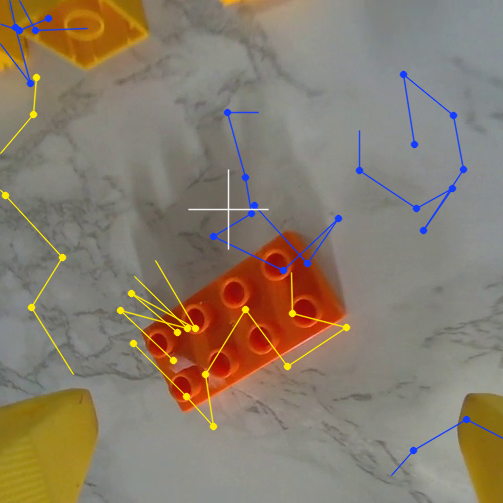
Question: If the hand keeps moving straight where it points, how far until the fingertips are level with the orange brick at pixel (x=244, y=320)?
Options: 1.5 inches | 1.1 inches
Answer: 1.5 inches

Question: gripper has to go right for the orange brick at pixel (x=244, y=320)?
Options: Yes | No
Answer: No

